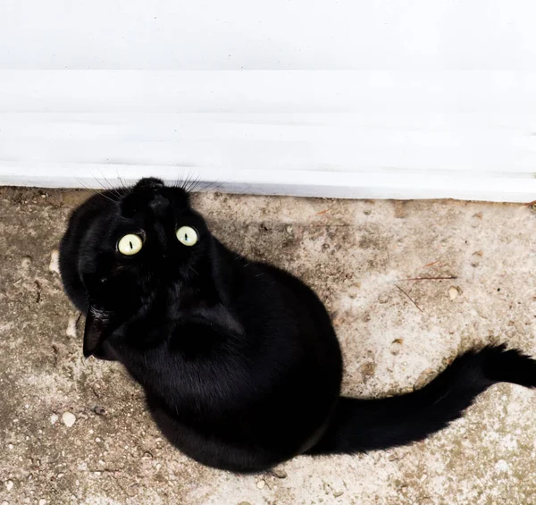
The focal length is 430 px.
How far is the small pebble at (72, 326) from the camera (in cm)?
202.7
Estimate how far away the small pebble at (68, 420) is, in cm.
201.6
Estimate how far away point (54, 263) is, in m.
2.05
